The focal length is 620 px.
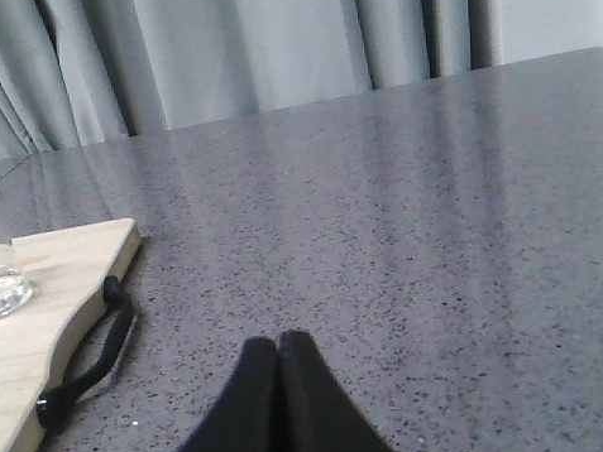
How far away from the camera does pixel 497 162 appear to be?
44.6 cm

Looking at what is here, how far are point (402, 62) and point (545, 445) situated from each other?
1.867ft

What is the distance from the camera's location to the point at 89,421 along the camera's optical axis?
10.40 inches

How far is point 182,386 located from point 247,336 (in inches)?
1.61

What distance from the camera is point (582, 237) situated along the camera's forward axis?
32.8 centimetres

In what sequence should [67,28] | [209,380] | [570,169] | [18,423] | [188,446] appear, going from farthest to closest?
[67,28] → [570,169] → [209,380] → [18,423] → [188,446]

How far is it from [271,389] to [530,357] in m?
0.187

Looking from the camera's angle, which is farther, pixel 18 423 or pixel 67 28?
pixel 67 28

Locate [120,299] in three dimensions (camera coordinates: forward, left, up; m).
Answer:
(0.343, 0.100, -0.041)

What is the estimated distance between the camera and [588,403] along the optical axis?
224mm

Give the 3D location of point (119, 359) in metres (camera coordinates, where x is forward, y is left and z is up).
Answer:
(0.303, 0.089, -0.065)

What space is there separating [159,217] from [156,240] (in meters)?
0.044

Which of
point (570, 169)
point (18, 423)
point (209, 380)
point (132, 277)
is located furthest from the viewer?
point (570, 169)

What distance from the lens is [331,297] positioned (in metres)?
0.319

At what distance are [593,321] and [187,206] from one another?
0.308m

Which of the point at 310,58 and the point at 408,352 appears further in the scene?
the point at 310,58

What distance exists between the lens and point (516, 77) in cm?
65.4

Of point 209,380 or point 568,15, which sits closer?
point 209,380

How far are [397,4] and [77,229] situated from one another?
44.4 cm

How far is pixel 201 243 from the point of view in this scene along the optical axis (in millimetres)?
414

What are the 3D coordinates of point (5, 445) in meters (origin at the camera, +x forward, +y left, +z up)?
(0.232, 0.110, -0.082)

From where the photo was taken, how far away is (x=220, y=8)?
2.262 feet

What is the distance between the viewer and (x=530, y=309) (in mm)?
280
